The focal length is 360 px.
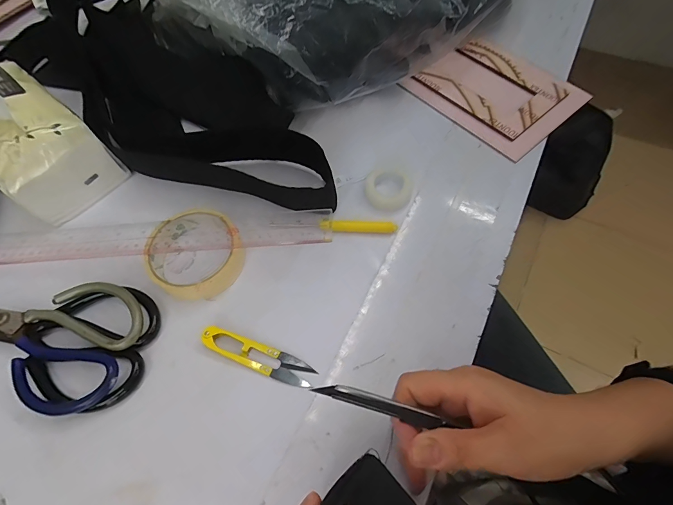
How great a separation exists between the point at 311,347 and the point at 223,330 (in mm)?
79

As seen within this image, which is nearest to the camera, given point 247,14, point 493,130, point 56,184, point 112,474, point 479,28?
point 112,474

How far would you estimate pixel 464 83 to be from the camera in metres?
0.450

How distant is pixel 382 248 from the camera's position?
1.173 feet

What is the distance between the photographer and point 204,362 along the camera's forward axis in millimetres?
310

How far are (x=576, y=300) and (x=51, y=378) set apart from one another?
5.737 ft

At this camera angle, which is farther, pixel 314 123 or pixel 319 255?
pixel 314 123

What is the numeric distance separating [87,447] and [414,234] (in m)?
0.334

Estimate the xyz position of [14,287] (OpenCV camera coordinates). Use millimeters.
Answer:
(-310, 34, 346)

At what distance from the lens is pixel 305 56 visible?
0.346 meters

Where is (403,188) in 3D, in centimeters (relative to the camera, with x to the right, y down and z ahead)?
(7.0, -6.7, 37.8)

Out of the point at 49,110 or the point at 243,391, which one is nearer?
the point at 243,391

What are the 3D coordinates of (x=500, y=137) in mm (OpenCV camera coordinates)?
(189, -132, 416)

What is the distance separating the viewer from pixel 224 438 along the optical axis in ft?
0.927

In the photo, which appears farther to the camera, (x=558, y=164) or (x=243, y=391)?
(x=558, y=164)

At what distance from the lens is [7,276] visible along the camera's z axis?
1.173 feet

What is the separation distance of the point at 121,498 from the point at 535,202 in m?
1.422

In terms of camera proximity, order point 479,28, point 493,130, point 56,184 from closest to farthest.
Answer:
1. point 56,184
2. point 493,130
3. point 479,28

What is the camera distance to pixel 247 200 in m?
0.391

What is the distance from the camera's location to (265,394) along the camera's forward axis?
29.9 centimetres

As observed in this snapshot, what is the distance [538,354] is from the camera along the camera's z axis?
1.701 feet

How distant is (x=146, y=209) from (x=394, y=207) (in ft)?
0.885

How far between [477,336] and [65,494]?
1.144 ft
